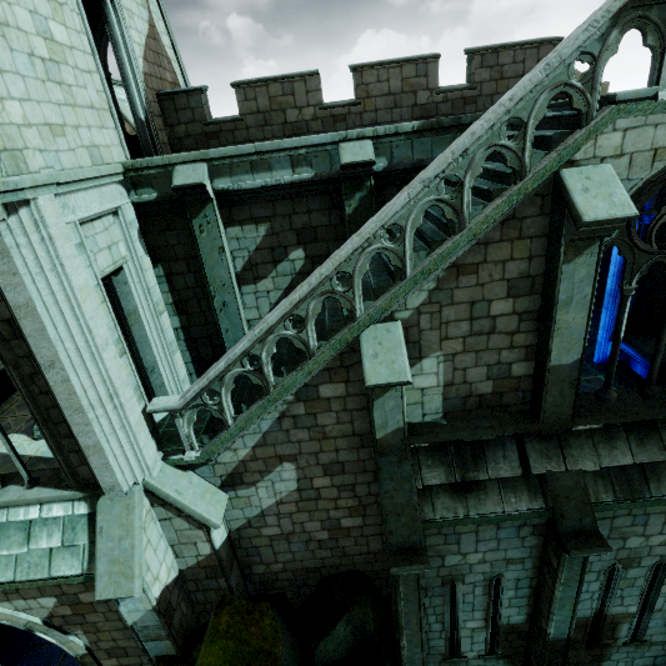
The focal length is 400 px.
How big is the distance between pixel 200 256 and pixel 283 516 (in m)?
6.11

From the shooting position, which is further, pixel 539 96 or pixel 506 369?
pixel 506 369

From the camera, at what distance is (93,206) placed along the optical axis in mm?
6931

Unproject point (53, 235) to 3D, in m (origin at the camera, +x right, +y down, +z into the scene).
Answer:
(-3.98, -1.39, 5.64)

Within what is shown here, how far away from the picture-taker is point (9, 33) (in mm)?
5696

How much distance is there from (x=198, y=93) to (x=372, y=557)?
1282 cm

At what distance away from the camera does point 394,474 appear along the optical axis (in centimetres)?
772

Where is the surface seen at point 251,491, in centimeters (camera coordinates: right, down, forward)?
(-177, 344, 880)

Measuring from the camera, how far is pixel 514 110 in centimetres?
550

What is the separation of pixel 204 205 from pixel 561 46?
657 centimetres

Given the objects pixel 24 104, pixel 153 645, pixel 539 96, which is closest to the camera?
pixel 539 96

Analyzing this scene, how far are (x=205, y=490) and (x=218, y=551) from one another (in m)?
1.36

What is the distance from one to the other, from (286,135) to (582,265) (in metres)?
8.45

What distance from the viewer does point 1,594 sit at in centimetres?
797

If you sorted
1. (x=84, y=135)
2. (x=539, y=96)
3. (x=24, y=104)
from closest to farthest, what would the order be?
(x=539, y=96) → (x=24, y=104) → (x=84, y=135)

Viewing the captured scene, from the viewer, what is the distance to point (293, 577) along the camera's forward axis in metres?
10.1

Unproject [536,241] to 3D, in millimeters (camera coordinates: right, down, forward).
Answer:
(3304, -1492, 6458)

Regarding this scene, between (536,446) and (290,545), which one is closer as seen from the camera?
(536,446)

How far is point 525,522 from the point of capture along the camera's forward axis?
7939 mm

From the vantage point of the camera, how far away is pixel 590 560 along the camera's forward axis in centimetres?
848

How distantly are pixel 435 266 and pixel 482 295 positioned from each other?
1115mm

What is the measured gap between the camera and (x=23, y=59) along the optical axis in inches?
233

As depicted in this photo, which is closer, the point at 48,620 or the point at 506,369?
the point at 506,369
